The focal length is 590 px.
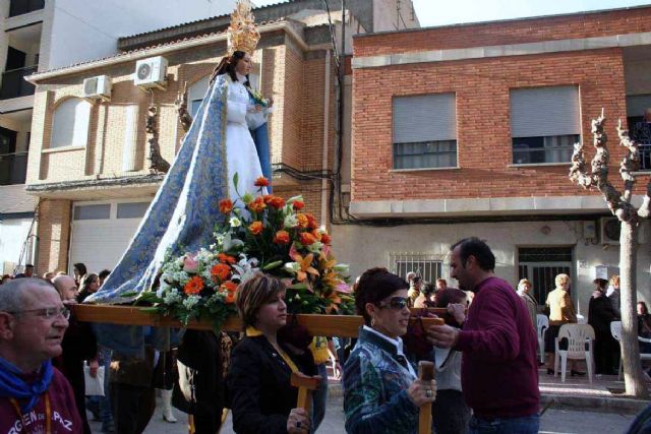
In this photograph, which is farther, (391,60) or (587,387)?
(391,60)

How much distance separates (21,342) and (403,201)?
1190cm

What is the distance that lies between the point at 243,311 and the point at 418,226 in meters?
11.7

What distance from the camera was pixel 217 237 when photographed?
376 centimetres

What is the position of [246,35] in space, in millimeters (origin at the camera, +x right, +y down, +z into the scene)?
(-609, -1407, 4586)

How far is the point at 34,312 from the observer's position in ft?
7.59

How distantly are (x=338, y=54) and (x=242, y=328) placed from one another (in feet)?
45.0

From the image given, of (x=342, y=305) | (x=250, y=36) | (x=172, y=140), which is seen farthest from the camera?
(x=172, y=140)

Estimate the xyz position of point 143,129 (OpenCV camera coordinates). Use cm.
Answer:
(-523, -252, 1711)

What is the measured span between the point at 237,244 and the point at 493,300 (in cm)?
155

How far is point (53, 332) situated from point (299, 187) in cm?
1309

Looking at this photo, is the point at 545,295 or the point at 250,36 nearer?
the point at 250,36

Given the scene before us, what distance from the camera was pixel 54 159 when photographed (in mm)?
18125

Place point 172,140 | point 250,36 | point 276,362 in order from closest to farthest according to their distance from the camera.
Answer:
1. point 276,362
2. point 250,36
3. point 172,140

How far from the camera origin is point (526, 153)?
1352 centimetres

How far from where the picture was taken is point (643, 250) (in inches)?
514

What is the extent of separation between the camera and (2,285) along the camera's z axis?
7.70 ft

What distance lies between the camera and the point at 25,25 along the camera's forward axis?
19.7m

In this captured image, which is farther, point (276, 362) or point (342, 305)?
point (342, 305)

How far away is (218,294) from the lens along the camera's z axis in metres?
3.23

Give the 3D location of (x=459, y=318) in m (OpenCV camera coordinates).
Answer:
(0.86, 0.65, 3.79)

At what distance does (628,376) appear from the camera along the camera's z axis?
8.85 meters

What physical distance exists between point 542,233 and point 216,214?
1099 centimetres
